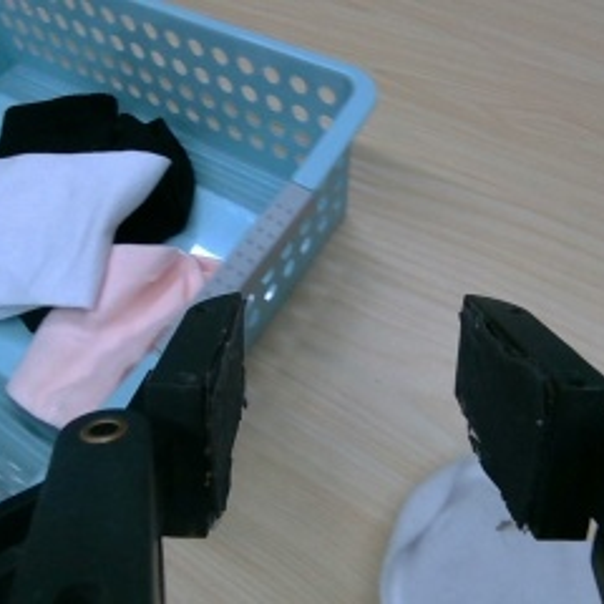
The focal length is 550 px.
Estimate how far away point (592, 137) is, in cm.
31.1
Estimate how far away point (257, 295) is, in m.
0.234
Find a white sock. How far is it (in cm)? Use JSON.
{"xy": [8, 227], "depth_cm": 26.1}
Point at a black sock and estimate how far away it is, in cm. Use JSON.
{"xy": [84, 134], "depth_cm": 31.2}
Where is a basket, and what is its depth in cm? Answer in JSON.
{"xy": [325, 86], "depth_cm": 23.7}
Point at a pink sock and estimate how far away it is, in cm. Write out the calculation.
Pixel: (104, 333)
Opposite edges: (28, 412), (175, 250)
Span in pixels = √((175 - 28)² + (412 - 250)²) = 219 px
Physical span ≈ 9.4 cm
Distance from the camera = focal length · physical span / span in pixels = 550 · 9.4 / 219 = 23.6 cm
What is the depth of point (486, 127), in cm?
32.1
